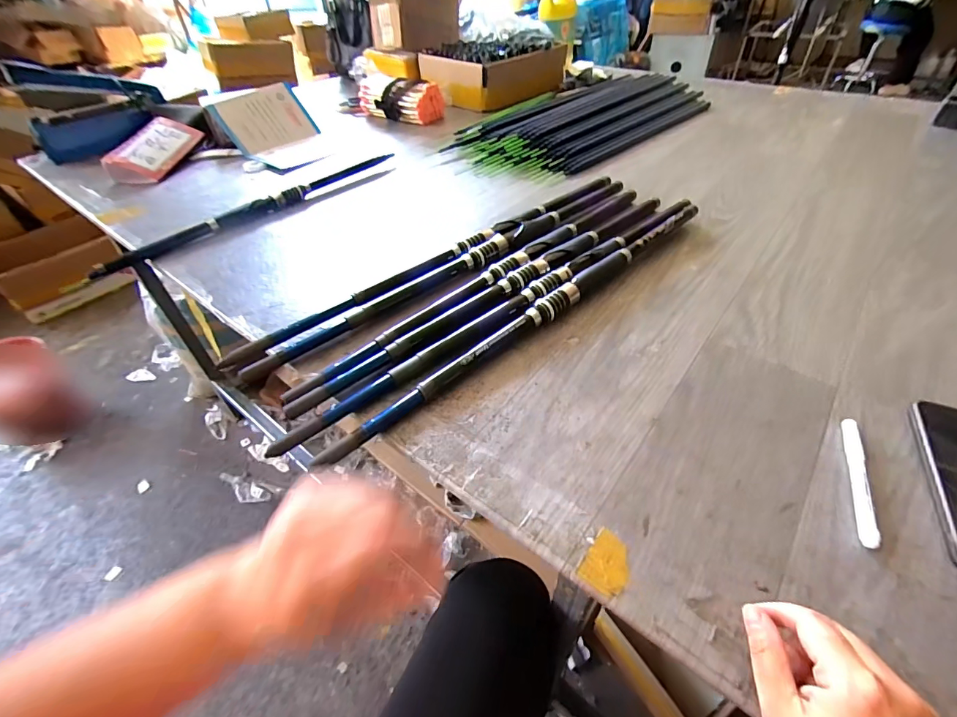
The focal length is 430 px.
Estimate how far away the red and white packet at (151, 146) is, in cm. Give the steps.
Opposite edges: (116, 181), (190, 126)
True span across the line of sight ≈ 20.0 cm
Span in the image = sqrt((190 - 116)^2 + (181 - 126)^2) = 92 px
Distance from the camera = focal length * true span / span in the image = 430 * 20.0 / 92 = 93.5 cm
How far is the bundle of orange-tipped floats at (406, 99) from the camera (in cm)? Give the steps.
Opposite edges: (357, 92), (445, 107)
True span across the line of sight ≈ 23.4 cm
Span in the image = sqrt((445 - 357)^2 + (107 - 92)^2) = 89 px
Distance from the camera = focal length * true span / span in the image = 430 * 23.4 / 89 = 113.1 cm
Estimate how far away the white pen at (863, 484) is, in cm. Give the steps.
Opposite edges: (846, 418), (872, 550)
True span across the line of sight ≈ 11.0 cm
Span in the image = sqrt((872 - 846)^2 + (550 - 418)^2) = 135 px
Distance from the camera = focal length * true span / span in the image = 430 * 11.0 / 135 = 35.0 cm
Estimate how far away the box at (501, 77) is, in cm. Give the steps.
Opposite edges: (419, 73), (564, 75)
True span across the line of sight ≈ 42.1 cm
Span in the image = sqrt((564 - 419)^2 + (75 - 73)^2) = 145 px
Distance from the camera = focal length * true span / span in the image = 430 * 42.1 / 145 = 124.8 cm
